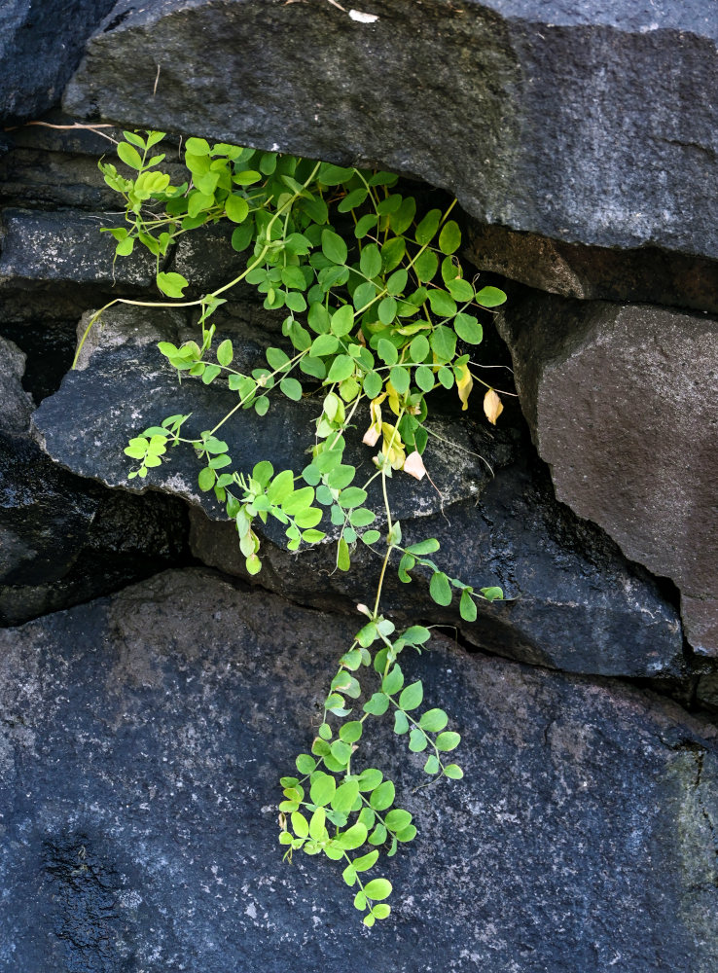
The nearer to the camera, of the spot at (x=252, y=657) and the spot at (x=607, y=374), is the spot at (x=607, y=374).
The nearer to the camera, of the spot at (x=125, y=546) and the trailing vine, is the trailing vine.
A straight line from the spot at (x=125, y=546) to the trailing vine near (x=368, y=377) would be 10.5 inches long.
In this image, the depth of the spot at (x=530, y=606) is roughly 36.8 inches.
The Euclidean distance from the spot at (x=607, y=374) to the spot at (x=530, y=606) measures 6.9 inches.
